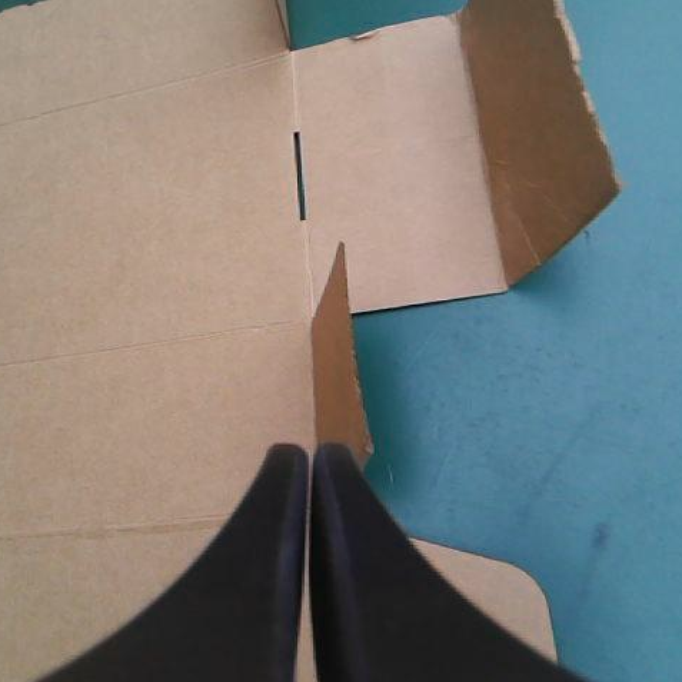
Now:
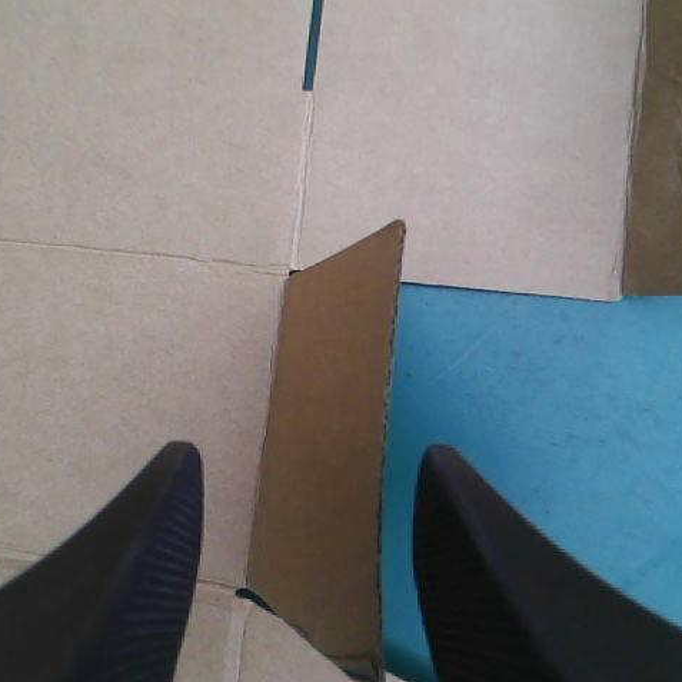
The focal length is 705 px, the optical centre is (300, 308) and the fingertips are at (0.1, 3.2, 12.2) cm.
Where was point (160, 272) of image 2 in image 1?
[237, 339]
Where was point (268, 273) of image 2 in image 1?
[300, 324]
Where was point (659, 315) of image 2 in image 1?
[534, 293]
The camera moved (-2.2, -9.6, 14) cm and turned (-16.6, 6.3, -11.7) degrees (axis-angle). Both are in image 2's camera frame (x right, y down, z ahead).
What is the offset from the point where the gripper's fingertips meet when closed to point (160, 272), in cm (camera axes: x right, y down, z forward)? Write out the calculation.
Match in image 1: (237, 339)
Lens distortion: small
Corrected for the turn = (237, 339) rotated by (16.6, -6.3, 11.7) degrees = (171, 109)
Shift in y = 109 - 272 = -163 px
Pixels from centre = 109 - 308 = -199 px
Depth = (focal length * move down - pixels from centre * move ahead) / shift = (705 * (-9.6) - (-199) * 14) / (-163) = (-6768 - (-2786)) / (-163) = -3982 / (-163) = 24.4 cm
Right of the camera = (x - centre x) * depth / focal length = (160 - 300) * 24.4 / 705 = -4.8 cm
Down from the camera = (y - centre y) * depth / focal length = (272 - 308) * 24.4 / 705 = -1.2 cm
From the fingertips = (right, down, depth) - fingertips = (-4.8, -1.2, 24.4) - (0.1, 3.2, 12.2) = (-4.9, -4.4, 12.2) cm
Between the fingers? no
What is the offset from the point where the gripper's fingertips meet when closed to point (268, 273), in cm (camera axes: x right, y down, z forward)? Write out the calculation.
Match in image 1: (300, 324)
Lens distortion: small
Corrected for the turn = (300, 324) rotated by (16.6, -6.3, 11.7) degrees = (239, 107)
Shift in y = 107 - 273 = -166 px
Pixels from centre = 107 - 308 = -201 px
Depth = (focal length * move down - pixels from centre * move ahead) / shift = (705 * (-9.6) - (-201) * 14) / (-166) = (-6768 - (-2814)) / (-166) = -3954 / (-166) = 23.8 cm
Right of the camera = (x - centre x) * depth / focal length = (268 - 300) * 23.8 / 705 = -1.1 cm
Down from the camera = (y - centre y) * depth / focal length = (273 - 308) * 23.8 / 705 = -1.2 cm
From the fingertips = (right, down, depth) - fingertips = (-1.1, -1.2, 23.8) - (0.1, 3.2, 12.2) = (-1.2, -4.4, 11.6) cm
Between the fingers? no
